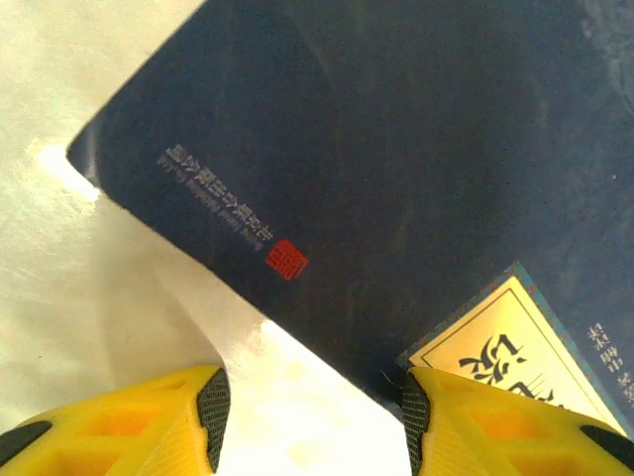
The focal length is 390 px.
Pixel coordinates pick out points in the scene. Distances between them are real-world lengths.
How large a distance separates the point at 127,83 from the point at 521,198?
0.085m

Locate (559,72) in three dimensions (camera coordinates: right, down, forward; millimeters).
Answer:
(51, -35, 79)

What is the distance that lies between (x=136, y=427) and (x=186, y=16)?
73 mm

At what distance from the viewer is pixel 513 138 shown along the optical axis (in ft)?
0.272

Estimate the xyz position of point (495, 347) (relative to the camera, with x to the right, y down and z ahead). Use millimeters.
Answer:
(50, 29, 104)

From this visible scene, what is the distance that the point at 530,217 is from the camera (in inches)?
3.60

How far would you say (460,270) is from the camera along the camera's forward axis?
0.093m

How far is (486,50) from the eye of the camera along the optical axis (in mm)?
75

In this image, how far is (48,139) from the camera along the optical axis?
0.066 metres

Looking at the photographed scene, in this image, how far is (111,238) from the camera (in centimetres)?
7.4

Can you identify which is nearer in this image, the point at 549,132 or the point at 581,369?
the point at 549,132

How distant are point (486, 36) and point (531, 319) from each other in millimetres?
72

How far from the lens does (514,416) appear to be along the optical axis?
0.070 metres

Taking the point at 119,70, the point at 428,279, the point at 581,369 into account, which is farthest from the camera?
the point at 581,369

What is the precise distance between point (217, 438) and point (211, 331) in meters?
0.025

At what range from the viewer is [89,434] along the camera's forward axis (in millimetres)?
61

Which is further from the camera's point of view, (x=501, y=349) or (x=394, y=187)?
(x=501, y=349)

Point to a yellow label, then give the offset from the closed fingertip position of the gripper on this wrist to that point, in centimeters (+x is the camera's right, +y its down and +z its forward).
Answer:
[515, 347], offset (5.5, -0.5, 1.2)
